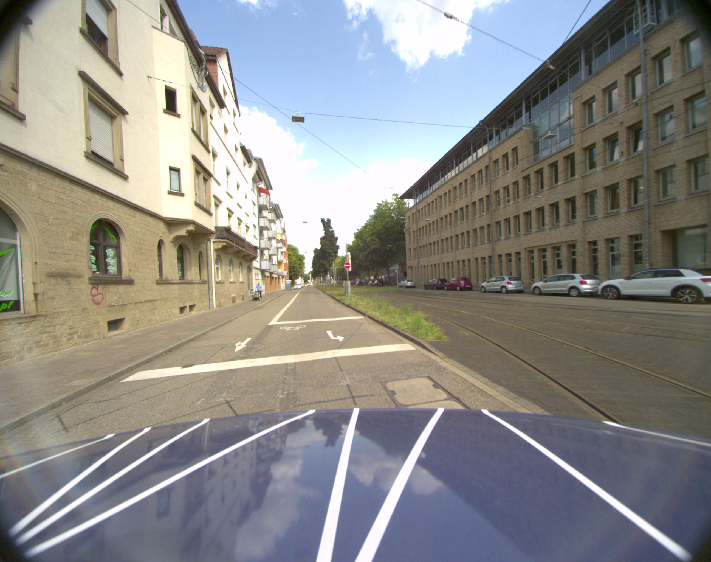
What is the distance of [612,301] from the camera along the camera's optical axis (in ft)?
41.0

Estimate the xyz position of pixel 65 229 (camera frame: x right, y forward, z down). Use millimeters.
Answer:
(-7645, 6542, -1416)

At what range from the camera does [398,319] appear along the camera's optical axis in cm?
905

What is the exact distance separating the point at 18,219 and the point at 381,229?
48817 millimetres

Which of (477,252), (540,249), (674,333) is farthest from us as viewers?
(477,252)

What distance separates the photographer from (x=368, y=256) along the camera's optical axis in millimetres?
53066

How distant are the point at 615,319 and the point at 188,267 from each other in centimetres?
1855

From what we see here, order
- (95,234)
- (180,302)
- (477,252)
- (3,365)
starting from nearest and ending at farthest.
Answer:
(3,365) → (95,234) → (180,302) → (477,252)

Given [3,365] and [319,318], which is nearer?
[3,365]

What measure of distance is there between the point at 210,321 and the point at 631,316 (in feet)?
54.2

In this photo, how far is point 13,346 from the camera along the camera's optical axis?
5.27m

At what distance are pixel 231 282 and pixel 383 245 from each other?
39227 millimetres

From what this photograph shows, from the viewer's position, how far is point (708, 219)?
12578 mm

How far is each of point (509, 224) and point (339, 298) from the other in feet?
62.6

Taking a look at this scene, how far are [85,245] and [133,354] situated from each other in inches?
144

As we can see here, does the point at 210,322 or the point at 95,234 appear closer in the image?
the point at 95,234

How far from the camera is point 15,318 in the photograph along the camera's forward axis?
18.2ft

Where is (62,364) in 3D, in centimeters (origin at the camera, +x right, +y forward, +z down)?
(-664, 563, 182)

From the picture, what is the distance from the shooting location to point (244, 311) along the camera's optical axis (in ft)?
50.2

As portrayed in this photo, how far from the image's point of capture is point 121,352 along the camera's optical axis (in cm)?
663

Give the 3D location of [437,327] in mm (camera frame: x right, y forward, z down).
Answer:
(2549, 7930, 1379)

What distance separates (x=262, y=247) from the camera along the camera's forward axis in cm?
3288

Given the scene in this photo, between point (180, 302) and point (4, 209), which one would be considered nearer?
point (4, 209)
